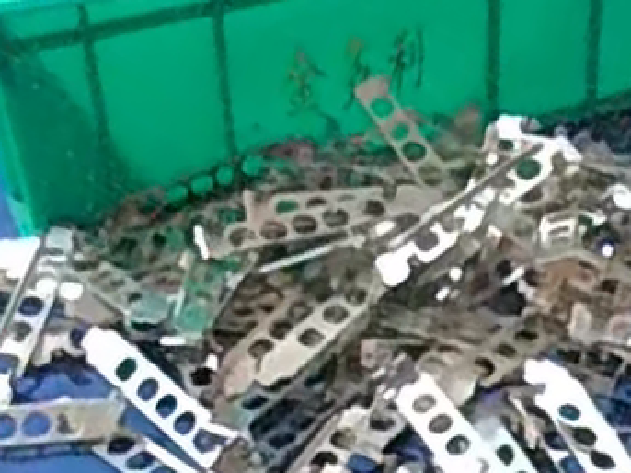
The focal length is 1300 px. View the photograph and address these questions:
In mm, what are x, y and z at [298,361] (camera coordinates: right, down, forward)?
(-7, 57, 594)

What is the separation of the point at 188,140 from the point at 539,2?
21.8 cm

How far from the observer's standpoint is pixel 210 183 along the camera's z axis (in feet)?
2.366

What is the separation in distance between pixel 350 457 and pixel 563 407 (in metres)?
0.095

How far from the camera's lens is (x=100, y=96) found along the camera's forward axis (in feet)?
2.220

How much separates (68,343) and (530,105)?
319mm

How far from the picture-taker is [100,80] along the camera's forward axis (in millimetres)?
672

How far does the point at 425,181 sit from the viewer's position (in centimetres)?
67.2

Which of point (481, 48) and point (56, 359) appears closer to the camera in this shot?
point (56, 359)

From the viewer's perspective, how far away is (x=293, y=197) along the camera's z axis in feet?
2.126

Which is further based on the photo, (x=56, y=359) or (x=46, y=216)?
(x=46, y=216)

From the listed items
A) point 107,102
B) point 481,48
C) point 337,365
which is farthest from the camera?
point 481,48

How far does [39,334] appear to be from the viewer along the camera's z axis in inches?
25.36

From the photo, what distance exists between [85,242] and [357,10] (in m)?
0.192

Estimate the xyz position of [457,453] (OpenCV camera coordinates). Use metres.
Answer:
(0.059, 0.091, 0.538)

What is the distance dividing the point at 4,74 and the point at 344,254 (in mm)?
192

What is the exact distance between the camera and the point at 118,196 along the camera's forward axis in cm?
70.7

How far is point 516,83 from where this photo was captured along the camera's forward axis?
0.777 metres

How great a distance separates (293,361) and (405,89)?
8.67 inches

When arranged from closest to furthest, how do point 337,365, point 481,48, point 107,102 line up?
point 337,365
point 107,102
point 481,48

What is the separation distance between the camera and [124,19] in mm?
662

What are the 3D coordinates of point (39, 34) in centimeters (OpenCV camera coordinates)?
(-13.5, -9.9, 65.2)
